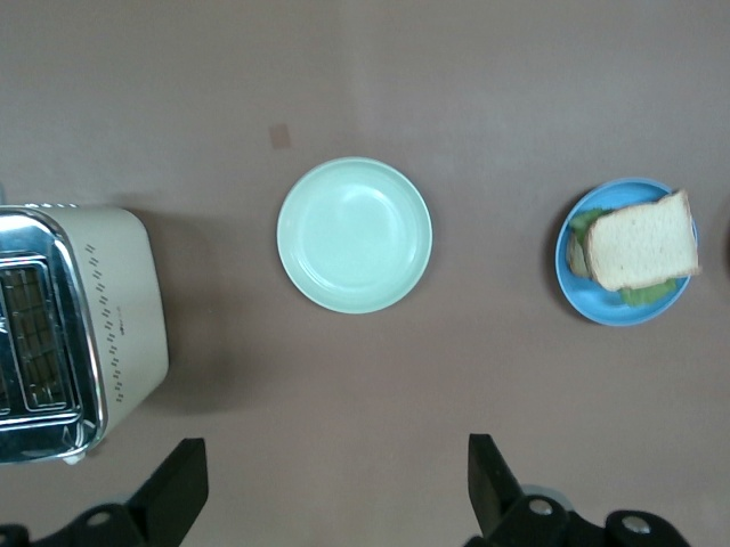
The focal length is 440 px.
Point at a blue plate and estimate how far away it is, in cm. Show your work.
Position in the image: (354, 230)
Endpoints: (354, 157), (354, 312)
Apparent size = 312 - 157 = 155 px
Actual size: about 20.2 cm
Depth = focal length * actual size / apparent size = 440 * 20.2 / 155 = 57.3 cm
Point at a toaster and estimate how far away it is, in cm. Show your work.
Position in the image: (82, 319)
Endpoints: (83, 206), (83, 454)
Apparent size = 454 - 206 = 248 px
Actual size: about 25.6 cm
Depth = focal length * actual size / apparent size = 440 * 25.6 / 248 = 45.4 cm
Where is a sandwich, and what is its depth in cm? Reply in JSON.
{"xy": [634, 250], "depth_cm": 55.6}
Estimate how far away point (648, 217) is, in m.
0.552
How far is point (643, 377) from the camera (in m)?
0.651
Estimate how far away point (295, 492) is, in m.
0.653
